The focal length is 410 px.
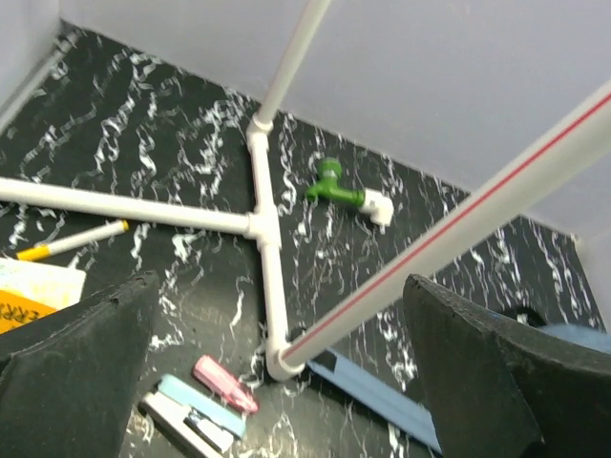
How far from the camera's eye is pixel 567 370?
0.216ft

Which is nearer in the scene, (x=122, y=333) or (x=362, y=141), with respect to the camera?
(x=122, y=333)

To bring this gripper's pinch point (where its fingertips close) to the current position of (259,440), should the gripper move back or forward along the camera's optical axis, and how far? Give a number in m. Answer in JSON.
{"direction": "forward", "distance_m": 0.295}

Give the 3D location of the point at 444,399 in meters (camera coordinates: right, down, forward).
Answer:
(0.038, 0.046, 0.113)

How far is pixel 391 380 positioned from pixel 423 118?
18.62 inches

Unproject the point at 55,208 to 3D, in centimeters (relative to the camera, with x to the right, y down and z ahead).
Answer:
(-30.2, -2.5, 48.2)

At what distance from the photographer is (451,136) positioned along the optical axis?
0.806 metres

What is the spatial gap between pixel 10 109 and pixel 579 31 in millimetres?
828

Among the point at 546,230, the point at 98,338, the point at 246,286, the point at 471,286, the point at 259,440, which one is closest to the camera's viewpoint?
the point at 98,338

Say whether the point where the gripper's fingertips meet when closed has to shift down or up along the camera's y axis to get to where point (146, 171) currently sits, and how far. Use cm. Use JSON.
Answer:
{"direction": "up", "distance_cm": 10.0}

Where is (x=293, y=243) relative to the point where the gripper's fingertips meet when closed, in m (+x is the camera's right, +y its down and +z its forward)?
(-0.009, 0.003, 0.463)

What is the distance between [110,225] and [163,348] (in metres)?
0.166

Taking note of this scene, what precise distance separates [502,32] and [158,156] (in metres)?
0.555

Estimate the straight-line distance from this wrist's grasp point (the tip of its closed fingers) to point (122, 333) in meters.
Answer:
0.056

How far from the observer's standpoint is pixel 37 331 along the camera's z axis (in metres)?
0.087

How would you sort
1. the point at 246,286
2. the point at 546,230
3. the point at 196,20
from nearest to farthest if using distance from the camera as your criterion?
the point at 246,286, the point at 196,20, the point at 546,230

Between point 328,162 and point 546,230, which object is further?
point 546,230

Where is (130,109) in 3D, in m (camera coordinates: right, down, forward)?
(-0.267, -0.183, 0.615)

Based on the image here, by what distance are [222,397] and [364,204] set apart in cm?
37.2

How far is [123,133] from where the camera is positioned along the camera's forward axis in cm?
58.5

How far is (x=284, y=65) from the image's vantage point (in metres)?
0.526

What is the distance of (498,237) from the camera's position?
0.860m

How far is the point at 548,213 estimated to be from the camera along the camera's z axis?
0.950 metres

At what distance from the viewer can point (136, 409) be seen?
0.406m

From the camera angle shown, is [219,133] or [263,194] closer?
[263,194]

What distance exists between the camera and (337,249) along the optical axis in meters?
0.645

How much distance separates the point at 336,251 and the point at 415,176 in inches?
12.07
